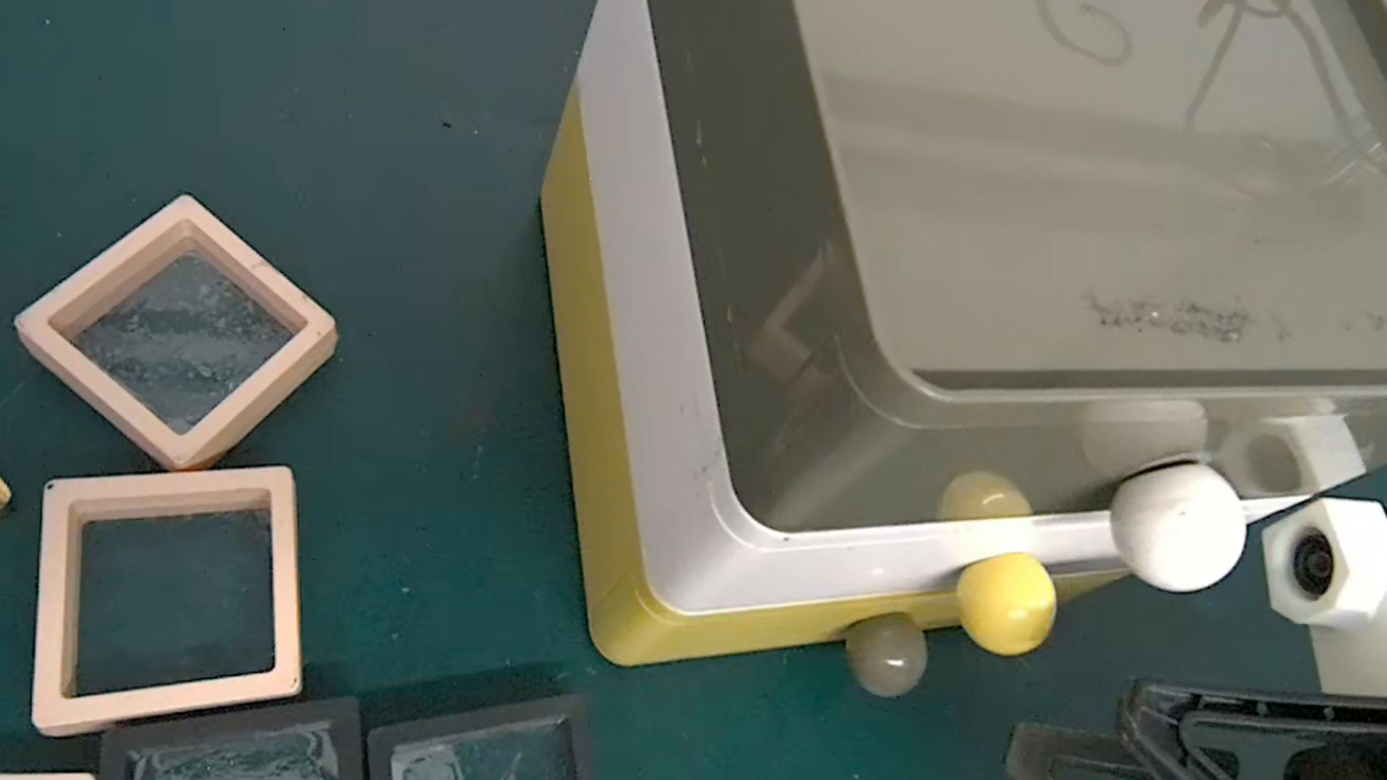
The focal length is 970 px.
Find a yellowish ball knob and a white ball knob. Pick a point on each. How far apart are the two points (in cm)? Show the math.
Yellowish ball knob: at (1003, 585), depth ≈ 27.1 cm
White ball knob: at (1176, 507), depth ≈ 21.3 cm
Difference in the image plane ≈ 3.2 cm
Depth difference = 27.1 - 21.3 = 5.8 cm
Total distance = √(difference in the image plane² + depth difference²) = √(3.2² + 5.8²) = 6.6 cm
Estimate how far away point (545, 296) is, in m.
0.391
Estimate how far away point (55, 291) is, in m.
0.319
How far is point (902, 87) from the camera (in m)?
0.201
